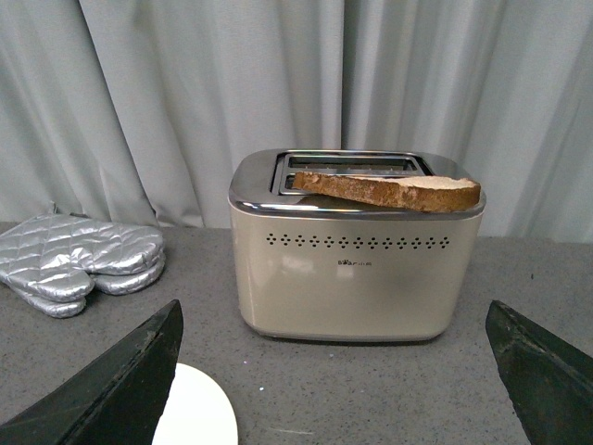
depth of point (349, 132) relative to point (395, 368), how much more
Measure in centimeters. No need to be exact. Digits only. 18
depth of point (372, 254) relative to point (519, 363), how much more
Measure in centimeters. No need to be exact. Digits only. 26
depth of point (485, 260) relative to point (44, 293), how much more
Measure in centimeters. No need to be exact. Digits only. 12
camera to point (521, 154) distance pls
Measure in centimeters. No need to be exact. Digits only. 56
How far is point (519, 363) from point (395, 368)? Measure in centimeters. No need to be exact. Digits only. 33
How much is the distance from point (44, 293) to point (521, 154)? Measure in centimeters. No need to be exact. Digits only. 69
